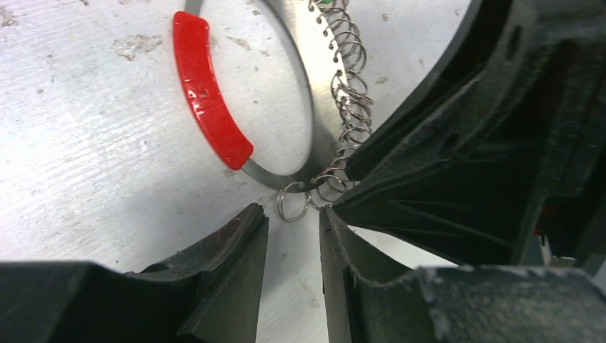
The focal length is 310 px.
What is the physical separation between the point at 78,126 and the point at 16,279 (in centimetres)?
12.7

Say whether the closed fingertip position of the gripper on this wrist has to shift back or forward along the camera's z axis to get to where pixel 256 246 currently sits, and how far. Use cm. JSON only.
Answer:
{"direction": "back", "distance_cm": 3.3}

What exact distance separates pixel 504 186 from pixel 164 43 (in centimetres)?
15.8

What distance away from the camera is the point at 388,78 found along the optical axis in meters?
0.213

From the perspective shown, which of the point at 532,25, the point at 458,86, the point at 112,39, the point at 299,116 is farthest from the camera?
the point at 299,116

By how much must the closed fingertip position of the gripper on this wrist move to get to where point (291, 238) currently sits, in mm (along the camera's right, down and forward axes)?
(0, 20, 30)

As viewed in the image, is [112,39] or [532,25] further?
[112,39]

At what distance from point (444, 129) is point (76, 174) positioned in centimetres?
15.0

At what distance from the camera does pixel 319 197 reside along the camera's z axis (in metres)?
0.188

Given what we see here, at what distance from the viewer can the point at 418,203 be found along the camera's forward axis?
4.89 inches

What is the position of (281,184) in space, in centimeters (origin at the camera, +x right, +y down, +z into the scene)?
(-1.1, 0.5, 17.6)

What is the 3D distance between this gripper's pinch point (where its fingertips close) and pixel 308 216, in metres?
0.037

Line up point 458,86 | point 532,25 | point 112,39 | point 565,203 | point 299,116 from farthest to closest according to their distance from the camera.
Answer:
point 299,116 → point 112,39 → point 458,86 → point 565,203 → point 532,25

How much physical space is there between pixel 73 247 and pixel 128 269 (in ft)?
0.081

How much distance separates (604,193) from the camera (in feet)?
0.272

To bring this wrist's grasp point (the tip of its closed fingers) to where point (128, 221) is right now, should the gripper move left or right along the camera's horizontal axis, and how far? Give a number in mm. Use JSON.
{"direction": "left", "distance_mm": 75}

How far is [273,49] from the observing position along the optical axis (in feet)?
0.576

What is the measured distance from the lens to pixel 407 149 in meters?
0.116

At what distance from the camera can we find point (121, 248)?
14.1 centimetres

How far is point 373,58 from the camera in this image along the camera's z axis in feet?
0.679

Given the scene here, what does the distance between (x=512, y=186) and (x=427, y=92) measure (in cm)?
5.0

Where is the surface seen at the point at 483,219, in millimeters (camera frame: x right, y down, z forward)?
(66, 16, 112)

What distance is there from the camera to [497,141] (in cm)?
8.2

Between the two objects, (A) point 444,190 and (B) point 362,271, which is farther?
(A) point 444,190

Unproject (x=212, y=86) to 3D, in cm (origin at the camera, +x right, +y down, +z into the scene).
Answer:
(-4.5, -4.5, 15.8)

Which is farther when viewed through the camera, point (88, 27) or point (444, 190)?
point (88, 27)
